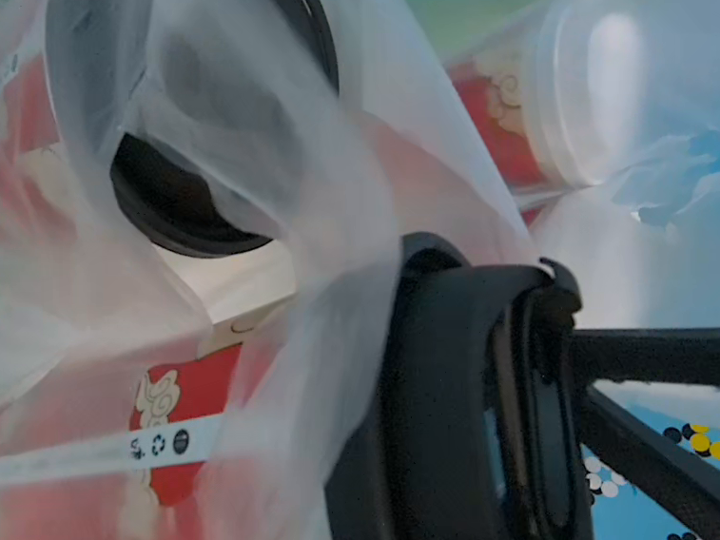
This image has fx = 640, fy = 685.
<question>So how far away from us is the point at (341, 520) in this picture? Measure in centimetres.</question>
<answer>It's 10.5 centimetres away.</answer>
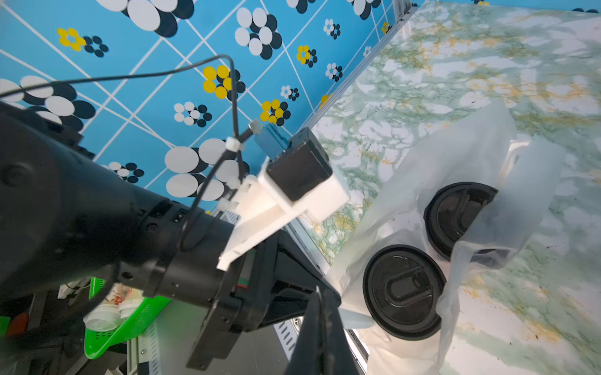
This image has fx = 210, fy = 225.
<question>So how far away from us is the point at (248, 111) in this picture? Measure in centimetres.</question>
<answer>It's 58.4 centimetres away.</answer>
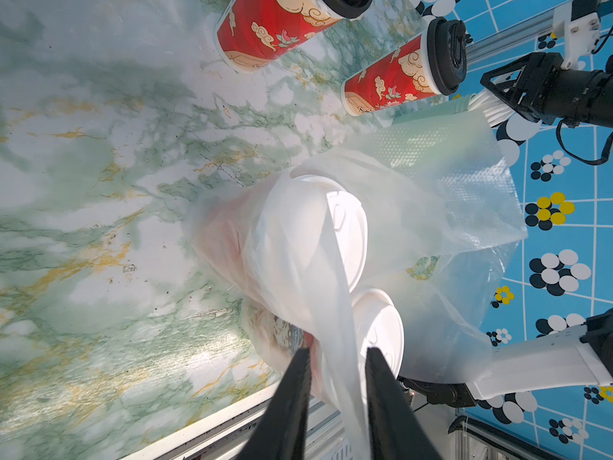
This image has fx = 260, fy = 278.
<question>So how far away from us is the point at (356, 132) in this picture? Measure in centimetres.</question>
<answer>It's 45.8 centimetres away.</answer>
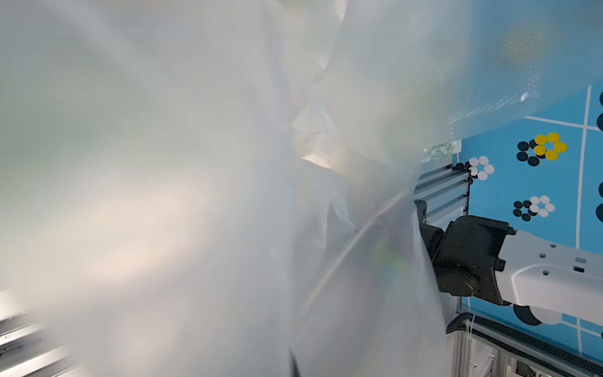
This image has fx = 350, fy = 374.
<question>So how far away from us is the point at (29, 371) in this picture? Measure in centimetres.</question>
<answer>It's 22.2 centimetres away.</answer>
